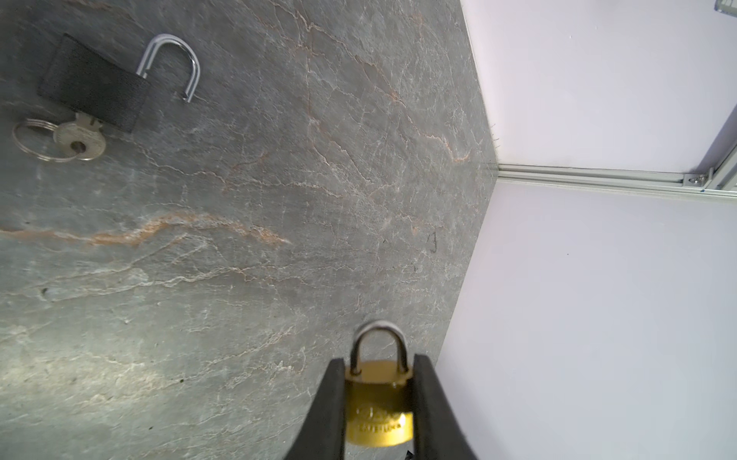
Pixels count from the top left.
Give me the direct distance from the surface at [137, 297] to the surface at [572, 40]. Give it in inches. Just the number.
23.9
Could you estimate how far the surface at [339, 79] is from the camera? Give it in inches. Just the number.
9.6
The surface at [572, 40] and the surface at [137, 297]: which is further from the camera?
surface at [572, 40]
I'd like the distance from the camera to the surface at [591, 125]. Give it in inches. Just the number.
20.5
Give me the range from the camera to the surface at [207, 138]. Give it in inches. Just the number.
6.7
